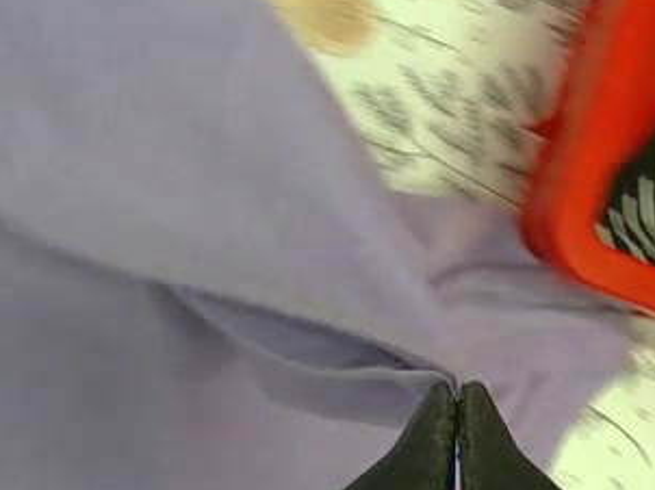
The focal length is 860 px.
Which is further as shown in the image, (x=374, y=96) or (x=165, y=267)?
(x=374, y=96)

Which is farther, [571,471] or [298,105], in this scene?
[571,471]

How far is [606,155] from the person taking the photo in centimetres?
25.2

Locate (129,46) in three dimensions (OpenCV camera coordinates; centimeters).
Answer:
(-6.1, -6.2, 28.4)

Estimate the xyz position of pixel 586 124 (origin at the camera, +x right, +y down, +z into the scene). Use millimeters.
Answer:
(78, -37, 251)

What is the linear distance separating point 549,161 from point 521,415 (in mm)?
101

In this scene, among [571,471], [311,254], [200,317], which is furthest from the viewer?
[571,471]

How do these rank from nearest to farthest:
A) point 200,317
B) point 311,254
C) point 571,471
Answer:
point 311,254 → point 200,317 → point 571,471

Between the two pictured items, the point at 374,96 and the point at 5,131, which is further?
the point at 374,96

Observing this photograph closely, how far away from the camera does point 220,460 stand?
0.993 feet

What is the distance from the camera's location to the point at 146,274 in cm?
28.4

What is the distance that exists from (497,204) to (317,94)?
0.086m

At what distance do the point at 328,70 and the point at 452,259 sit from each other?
0.083 metres

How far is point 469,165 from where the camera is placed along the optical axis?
1.068 ft

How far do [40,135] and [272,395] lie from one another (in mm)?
112

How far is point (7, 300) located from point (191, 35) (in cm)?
10.4

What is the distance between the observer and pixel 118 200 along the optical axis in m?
0.285

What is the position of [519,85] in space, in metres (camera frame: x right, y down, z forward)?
(0.076, -0.063, 0.331)

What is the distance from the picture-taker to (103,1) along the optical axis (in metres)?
0.284

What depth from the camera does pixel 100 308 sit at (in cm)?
29.8

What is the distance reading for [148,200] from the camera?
285mm

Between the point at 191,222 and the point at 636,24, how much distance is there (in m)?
0.153

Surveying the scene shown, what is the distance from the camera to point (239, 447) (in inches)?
11.97
